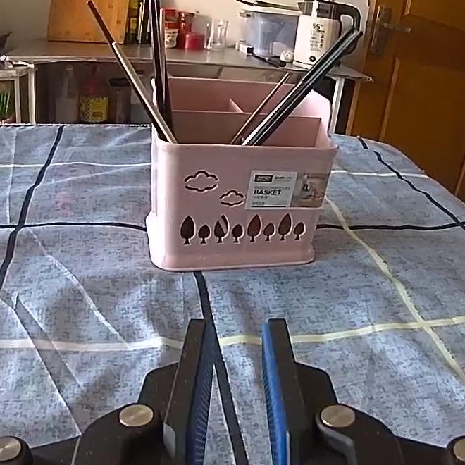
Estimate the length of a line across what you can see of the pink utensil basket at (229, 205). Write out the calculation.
Actual span ≈ 17.3 cm
Edges: (236, 267), (249, 81)
Apparent span = √((249 - 236)² + (267 - 81)²) = 186 px
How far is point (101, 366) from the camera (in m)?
0.251
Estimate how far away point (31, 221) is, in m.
0.383
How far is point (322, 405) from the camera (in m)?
0.085
